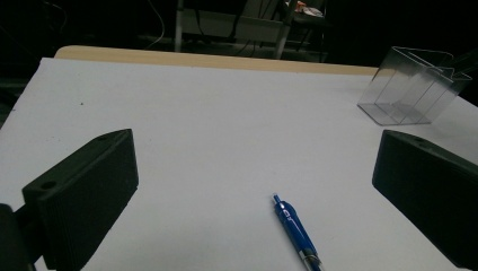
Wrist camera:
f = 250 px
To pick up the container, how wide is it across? I'd say 15.6cm.
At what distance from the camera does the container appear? 34.6cm, roughly.
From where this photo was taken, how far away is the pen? I'd say 20.1cm.
